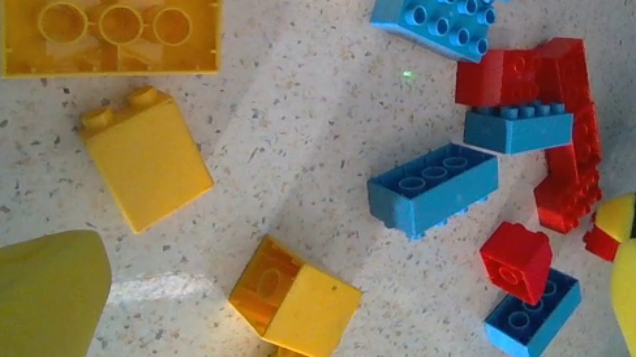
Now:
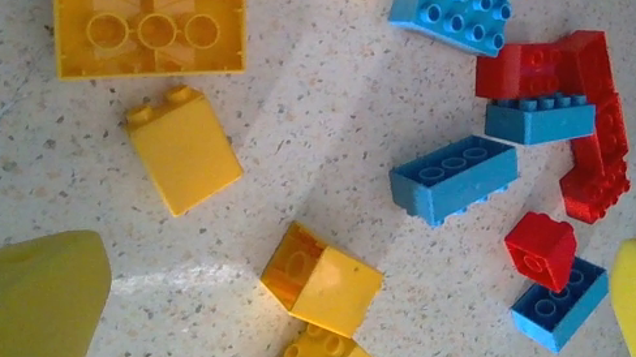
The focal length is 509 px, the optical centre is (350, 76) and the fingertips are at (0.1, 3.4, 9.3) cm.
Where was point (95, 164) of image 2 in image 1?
[44, 175]
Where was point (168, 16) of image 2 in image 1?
[134, 8]
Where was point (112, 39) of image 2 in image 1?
[68, 32]
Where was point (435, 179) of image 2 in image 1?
[415, 190]
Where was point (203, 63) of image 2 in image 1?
[173, 62]
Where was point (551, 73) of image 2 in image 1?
[532, 80]
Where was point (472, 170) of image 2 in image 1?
[453, 180]
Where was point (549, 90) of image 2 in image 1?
[529, 98]
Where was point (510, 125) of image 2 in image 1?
[491, 134]
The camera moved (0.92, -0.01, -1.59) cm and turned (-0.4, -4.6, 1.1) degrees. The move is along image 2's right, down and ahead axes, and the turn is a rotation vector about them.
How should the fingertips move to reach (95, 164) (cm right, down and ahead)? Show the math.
Same point in image 1: (44, 175)
Lens distortion: small
With the camera's turn undone = (44, 175) rotated by (0.4, 4.6, -1.1) degrees = (99, 172)
Shift in y = 172 - 164 = 8 px, too small to triangulate
Depth ≈ 19.0 cm
Right of the camera = (x - centre x) × depth / focal length = (95 - 350) × 19.0 / 509 = -9.5 cm
Down from the camera = (y - centre y) × depth / focal length = (164 - 76) × 19.0 / 509 = 3.3 cm
Offset = (right, down, depth) - fingertips = (-9.5, 3.3, 19.0) - (0.1, 3.4, 9.3) = (-9.6, -0.1, 9.7) cm
Would closing now pinch that exact spot? no
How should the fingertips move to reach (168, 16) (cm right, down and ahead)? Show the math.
Same point in image 1: (134, 8)
Lens distortion: small
With the camera's turn undone = (134, 8) rotated by (0.4, 4.6, -1.1) degrees = (179, 10)
Shift in x = 179 - 168 = 11 px
Pixels from centre = 179 - 350 = -171 px
Depth = (focal length × move right - pixels from centre × move ahead) / shift = (509 × 0.92 - (-171) × (-1.59)) / 11 = (468.28 - 271.89) / 11 = 196.39 / 11 = 17.9 cm
Right of the camera = (x - centre x) × depth / focal length = (168 - 350) × 17.9 / 509 = -6.4 cm
Down from the camera = (y - centre y) × depth / focal length = (16 - 76) × 17.9 / 509 = -2.1 cm
Offset = (right, down, depth) - fingertips = (-6.4, -2.1, 17.9) - (0.1, 3.4, 9.3) = (-6.5, -5.5, 8.6) cm
Would closing now pinch that exact spot? no
